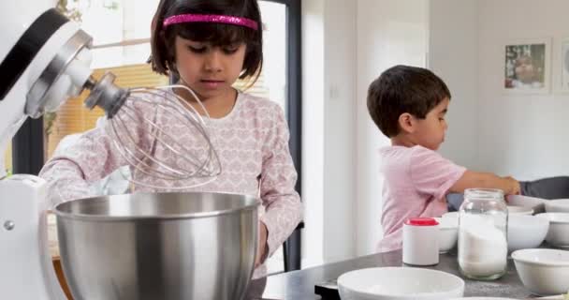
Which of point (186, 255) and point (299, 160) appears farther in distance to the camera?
point (299, 160)

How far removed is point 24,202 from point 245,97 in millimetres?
752

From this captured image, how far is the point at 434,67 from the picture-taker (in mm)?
3725

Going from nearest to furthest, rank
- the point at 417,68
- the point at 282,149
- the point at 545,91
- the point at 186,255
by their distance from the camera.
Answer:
the point at 186,255
the point at 282,149
the point at 417,68
the point at 545,91

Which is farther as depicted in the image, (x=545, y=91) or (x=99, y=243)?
(x=545, y=91)

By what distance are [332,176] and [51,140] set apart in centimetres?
167

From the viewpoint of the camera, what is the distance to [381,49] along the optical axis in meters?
3.81

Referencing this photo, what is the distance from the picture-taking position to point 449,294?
786 millimetres

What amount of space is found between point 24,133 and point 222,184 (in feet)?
5.44

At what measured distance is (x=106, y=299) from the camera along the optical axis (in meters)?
0.57

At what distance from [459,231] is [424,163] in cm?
57

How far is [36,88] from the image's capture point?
56cm

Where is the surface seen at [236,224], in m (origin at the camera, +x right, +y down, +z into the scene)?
(-0.04, 0.06, 0.58)

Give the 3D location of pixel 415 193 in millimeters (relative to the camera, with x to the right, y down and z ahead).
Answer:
(318, 106, 1682)

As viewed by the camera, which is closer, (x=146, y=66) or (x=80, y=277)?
(x=80, y=277)

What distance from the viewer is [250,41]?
46.8 inches

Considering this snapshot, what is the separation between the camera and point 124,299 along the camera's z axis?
56 centimetres

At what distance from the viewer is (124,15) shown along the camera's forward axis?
2928 mm

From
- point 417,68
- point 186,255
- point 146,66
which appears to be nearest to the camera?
point 186,255

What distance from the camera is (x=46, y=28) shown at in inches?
21.6

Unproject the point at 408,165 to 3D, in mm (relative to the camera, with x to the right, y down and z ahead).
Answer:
(301, 38, 1679)

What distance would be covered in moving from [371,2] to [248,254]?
11.1 ft

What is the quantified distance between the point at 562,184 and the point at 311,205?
4.36 feet
